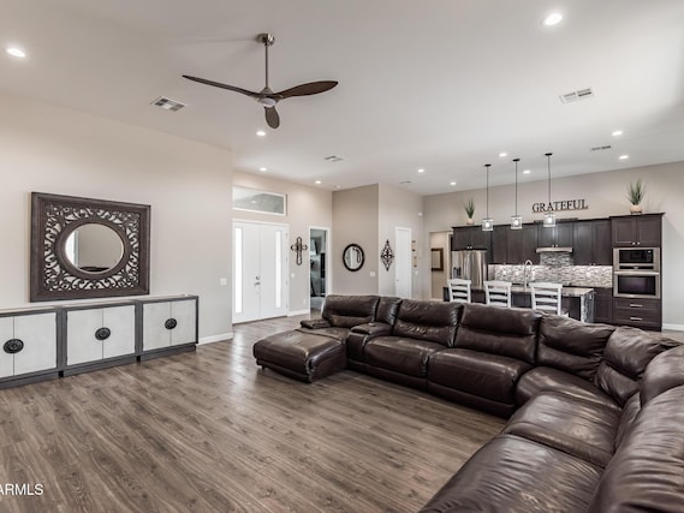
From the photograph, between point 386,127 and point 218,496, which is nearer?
point 218,496

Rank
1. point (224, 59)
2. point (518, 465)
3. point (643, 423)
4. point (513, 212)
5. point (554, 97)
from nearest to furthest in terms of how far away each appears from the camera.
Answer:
point (643, 423)
point (518, 465)
point (224, 59)
point (554, 97)
point (513, 212)

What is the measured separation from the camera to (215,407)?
11.0 ft

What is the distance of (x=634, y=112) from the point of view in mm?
4530

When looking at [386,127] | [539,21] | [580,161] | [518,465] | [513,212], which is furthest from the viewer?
[513,212]

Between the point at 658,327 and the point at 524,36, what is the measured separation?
22.4 feet

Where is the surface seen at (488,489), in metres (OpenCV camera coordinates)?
(0.62, 0.99, 1.43)

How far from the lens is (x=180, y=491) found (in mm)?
2146

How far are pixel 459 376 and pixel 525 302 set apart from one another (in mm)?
3308

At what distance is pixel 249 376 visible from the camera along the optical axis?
166 inches

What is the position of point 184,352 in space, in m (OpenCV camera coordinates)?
(-2.49, 1.52, 5.33)

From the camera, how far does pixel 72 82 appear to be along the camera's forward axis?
12.5ft

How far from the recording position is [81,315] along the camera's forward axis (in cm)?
431

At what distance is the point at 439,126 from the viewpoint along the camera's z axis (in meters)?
5.07

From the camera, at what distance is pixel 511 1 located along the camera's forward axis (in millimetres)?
2592

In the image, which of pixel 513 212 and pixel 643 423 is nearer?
pixel 643 423

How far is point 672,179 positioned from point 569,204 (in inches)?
71.0

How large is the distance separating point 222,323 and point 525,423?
209 inches

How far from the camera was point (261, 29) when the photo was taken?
9.58 feet

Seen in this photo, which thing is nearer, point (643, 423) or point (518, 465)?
point (643, 423)

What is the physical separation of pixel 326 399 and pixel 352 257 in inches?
235

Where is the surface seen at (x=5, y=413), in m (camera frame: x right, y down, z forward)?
(-3.19, 1.49, 3.20)

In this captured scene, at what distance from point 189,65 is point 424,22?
93.1 inches
